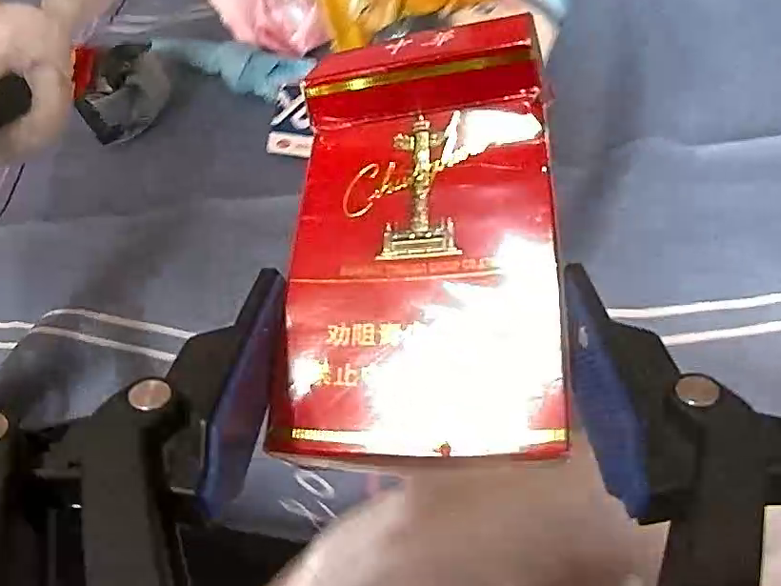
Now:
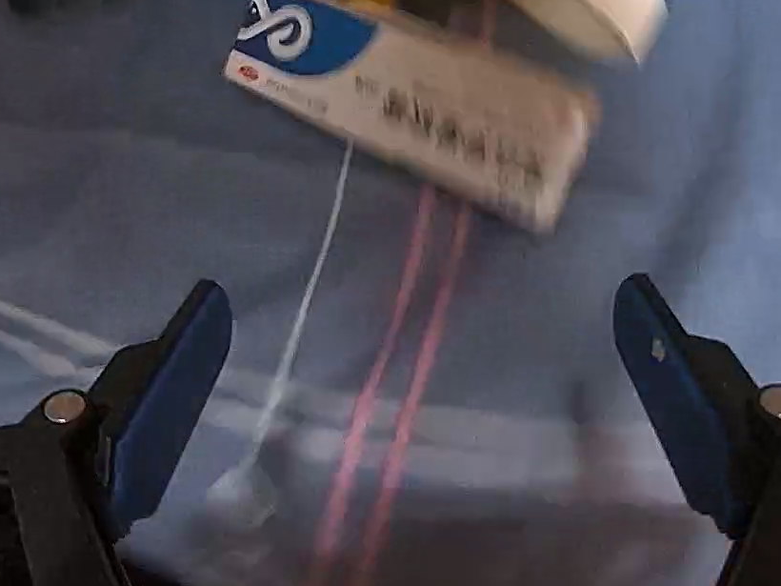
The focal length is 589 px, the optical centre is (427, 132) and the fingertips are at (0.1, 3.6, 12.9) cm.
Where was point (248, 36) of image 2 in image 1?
[278, 121]
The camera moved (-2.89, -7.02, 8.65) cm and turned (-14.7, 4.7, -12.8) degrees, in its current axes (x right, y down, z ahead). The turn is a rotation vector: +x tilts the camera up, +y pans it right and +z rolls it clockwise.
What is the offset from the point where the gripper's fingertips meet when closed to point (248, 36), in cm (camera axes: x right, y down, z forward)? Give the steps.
In image 1: (278, 121)
Lens distortion: small
Without the rotation = (278, 121) rotated by (14.7, -4.7, 12.8) degrees = (241, -77)
Parallax in y = -77 - 36 = -113 px
Pixels from centre = -77 - 132 = -209 px
Depth = (focal length * move down - pixels from centre * move ahead) / parallax = (589 * (-7.02) - (-209) * 8.65) / (-113) = (-4134.78 - (-1807.85)) / (-113) = -2326.93 / (-113) = 20.6 cm
Right of the camera ≈ -6.5 cm
Down from the camera ≈ -3.5 cm
From the fingertips = (right, down, depth) - fingertips = (-6.5, -3.5, 20.6) - (0.1, 3.6, 12.9) = (-6.6, -7.1, 7.7) cm
Between the fingers? no
